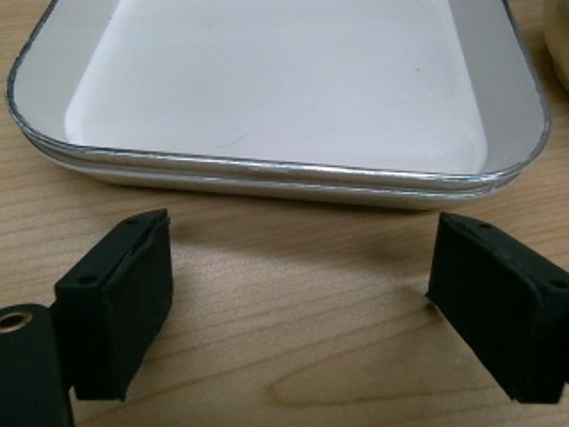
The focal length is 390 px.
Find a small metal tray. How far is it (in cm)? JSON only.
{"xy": [347, 102], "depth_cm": 13.3}
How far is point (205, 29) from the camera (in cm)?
15.0
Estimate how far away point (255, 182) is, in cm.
9.8
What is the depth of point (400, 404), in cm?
9.2
